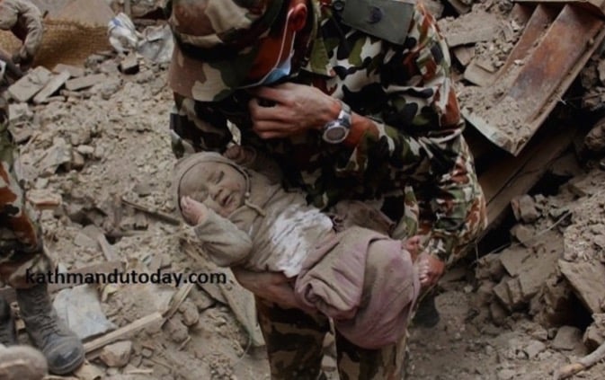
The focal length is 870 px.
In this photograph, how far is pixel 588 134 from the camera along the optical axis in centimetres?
421

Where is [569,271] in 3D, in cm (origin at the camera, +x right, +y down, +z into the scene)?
(109, 33, 355)

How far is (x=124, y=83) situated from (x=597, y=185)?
2.88 metres

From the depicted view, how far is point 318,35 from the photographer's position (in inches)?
94.6

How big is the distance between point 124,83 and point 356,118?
325 centimetres

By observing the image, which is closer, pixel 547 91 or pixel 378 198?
pixel 378 198

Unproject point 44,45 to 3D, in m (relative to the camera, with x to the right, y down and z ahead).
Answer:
(-1.74, -0.98, 5.90)

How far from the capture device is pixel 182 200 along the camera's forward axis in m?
2.50

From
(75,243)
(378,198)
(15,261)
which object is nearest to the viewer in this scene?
(378,198)

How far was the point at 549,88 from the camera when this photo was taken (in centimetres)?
397

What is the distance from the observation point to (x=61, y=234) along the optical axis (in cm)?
431

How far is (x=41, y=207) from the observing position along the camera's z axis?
4340 mm

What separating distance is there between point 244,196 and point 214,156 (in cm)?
14

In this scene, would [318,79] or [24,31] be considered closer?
[318,79]

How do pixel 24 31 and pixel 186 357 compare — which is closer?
pixel 186 357

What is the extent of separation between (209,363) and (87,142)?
5.39 feet

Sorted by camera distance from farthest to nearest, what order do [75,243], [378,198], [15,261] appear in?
[75,243]
[15,261]
[378,198]

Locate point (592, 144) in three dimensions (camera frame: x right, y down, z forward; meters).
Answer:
(1.39, -0.22, 4.18)

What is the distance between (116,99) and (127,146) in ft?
1.73

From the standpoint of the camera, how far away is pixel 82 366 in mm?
3715

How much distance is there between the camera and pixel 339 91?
2.51 meters

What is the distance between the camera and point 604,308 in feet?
11.2

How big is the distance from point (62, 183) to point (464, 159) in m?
2.56
